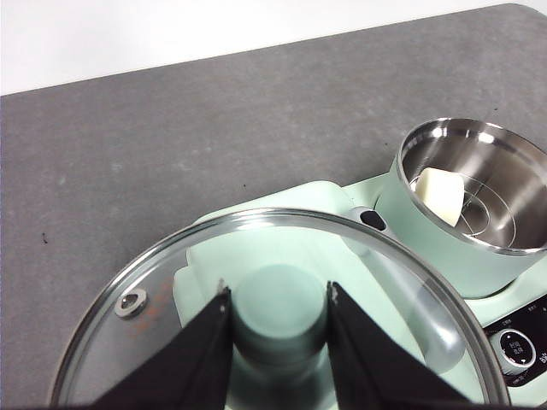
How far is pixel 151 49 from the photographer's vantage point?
24.08 inches

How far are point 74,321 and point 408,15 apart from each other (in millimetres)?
799

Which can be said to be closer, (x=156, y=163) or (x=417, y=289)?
(x=417, y=289)

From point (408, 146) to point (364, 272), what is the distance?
0.193 metres

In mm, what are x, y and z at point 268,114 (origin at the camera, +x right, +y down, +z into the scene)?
(-17, -138, 589)

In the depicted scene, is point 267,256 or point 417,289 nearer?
point 417,289

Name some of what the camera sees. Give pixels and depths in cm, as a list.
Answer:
- smooth cream bun [440,195]: 34.5 cm
- green knob [278,320]: 9.8 cm

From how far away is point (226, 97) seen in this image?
23.81 inches

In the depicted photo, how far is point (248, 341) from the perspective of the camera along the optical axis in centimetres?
9.8

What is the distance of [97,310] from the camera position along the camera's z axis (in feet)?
0.507

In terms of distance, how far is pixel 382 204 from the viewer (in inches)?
15.27

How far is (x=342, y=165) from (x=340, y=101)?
0.464 ft

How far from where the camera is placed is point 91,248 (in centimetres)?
42.5

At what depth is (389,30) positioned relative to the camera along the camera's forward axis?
0.774m

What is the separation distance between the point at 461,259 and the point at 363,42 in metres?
0.549

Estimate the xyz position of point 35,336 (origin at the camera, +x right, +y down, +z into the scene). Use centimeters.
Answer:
(-22.8, 12.3, 36.3)

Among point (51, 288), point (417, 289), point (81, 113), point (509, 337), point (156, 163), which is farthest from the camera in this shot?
point (81, 113)

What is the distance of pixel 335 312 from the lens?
10.0cm
